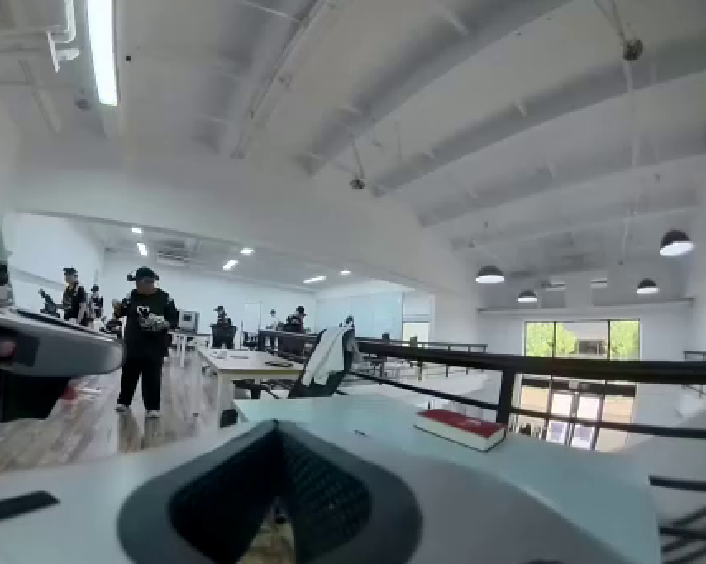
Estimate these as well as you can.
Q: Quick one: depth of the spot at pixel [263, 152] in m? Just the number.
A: 3.28
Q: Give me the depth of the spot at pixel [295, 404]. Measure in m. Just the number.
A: 0.95
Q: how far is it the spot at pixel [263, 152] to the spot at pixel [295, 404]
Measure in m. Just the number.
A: 3.51
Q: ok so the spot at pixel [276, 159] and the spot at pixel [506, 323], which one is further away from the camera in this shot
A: spot at pixel [506, 323]
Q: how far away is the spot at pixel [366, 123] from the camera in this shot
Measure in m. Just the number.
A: 2.84
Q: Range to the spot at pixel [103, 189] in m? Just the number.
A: 1.99
